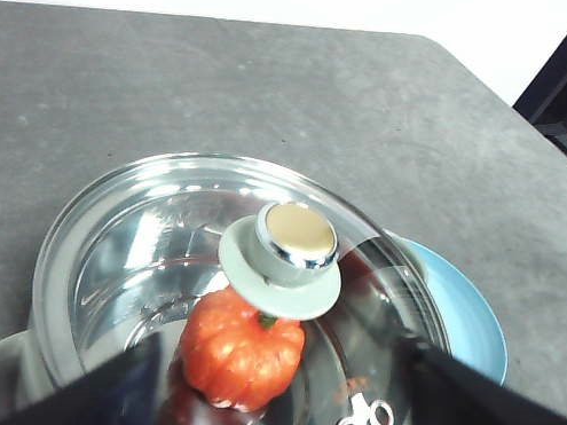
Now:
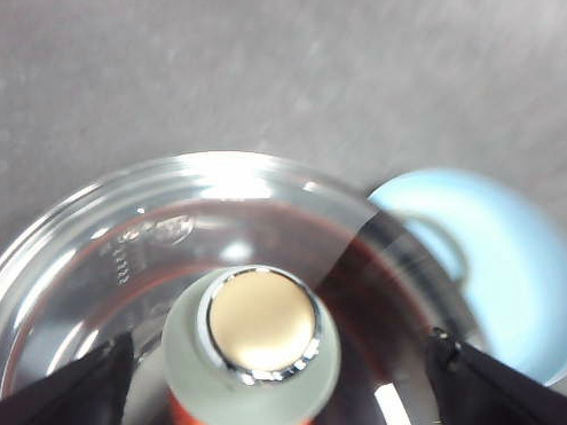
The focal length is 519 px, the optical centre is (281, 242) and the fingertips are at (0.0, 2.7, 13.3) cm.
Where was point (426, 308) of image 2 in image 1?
[405, 320]
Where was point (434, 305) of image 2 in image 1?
[412, 319]
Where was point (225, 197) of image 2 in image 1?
[253, 194]
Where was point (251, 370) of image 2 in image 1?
[294, 256]
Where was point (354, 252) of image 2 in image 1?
[353, 261]
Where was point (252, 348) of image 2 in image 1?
[294, 247]
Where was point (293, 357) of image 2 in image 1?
[320, 257]
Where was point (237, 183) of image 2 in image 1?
[267, 185]
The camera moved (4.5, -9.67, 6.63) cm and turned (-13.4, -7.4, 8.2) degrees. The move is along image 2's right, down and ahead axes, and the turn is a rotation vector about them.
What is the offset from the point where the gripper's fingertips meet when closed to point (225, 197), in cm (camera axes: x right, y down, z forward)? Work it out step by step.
Same point in image 1: (253, 194)
Lens distortion: small
Corrected for the turn = (253, 194) rotated by (13.4, 7.4, -8.2) degrees = (305, 67)
Parallax in y = 67 - 197 = -130 px
Pixels from centre = 67 - 242 = -175 px
Depth = (focal length * move down - pixels from centre * move ahead) / parallax = (519 * (-9.67) - (-175) * 6.63) / (-130) = (-5018.73 - (-1160.25)) / (-130) = -3858.48 / (-130) = 29.7 cm
Right of the camera = (x - centre x) * depth / focal length = (225 - 281) * 29.7 / 519 = -3.2 cm
Down from the camera = (y - centre y) * depth / focal length = (197 - 242) * 29.7 / 519 = -2.6 cm
From the fingertips = (right, down, depth) - fingertips = (-3.2, -2.6, 29.7) - (0.0, 2.7, 13.3) = (-3.2, -5.3, 16.4) cm
Between the fingers? no
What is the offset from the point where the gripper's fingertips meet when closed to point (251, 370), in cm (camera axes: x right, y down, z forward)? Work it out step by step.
Same point in image 1: (294, 256)
Lens distortion: small
Corrected for the turn = (294, 256) rotated by (13.4, 7.4, -8.2) degrees = (356, 126)
Parallax in y = 126 - 370 = -244 px
Pixels from centre = 126 - 242 = -116 px
Depth = (focal length * move down - pixels from centre * move ahead) / parallax = (519 * (-9.67) - (-116) * 6.63) / (-244) = (-5018.73 - (-769.08)) / (-244) = -4249.65 / (-244) = 17.4 cm
Right of the camera = (x - centre x) * depth / focal length = (251 - 281) * 17.4 / 519 = -1.0 cm
Down from the camera = (y - centre y) * depth / focal length = (370 - 242) * 17.4 / 519 = 4.3 cm
From the fingertips = (right, down, depth) - fingertips = (-1.0, 4.3, 17.4) - (0.0, 2.7, 13.3) = (-1.0, 1.6, 4.1) cm
Between the fingers? no
